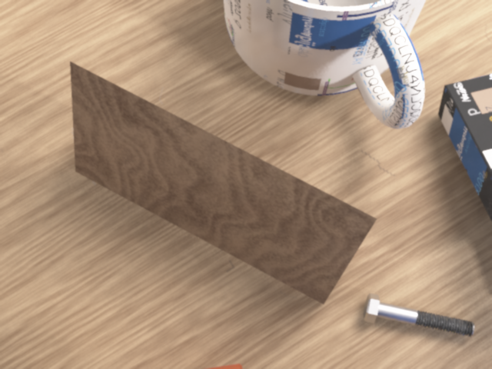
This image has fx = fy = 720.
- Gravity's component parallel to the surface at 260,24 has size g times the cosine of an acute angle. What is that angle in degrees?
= 0
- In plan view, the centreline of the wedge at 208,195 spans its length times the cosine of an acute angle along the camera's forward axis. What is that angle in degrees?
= 61
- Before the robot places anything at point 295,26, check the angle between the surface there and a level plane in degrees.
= 90
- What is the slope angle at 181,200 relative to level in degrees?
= 69
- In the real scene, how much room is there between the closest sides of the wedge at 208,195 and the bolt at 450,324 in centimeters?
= 1.3
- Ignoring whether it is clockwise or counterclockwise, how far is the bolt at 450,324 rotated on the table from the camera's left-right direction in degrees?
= 12
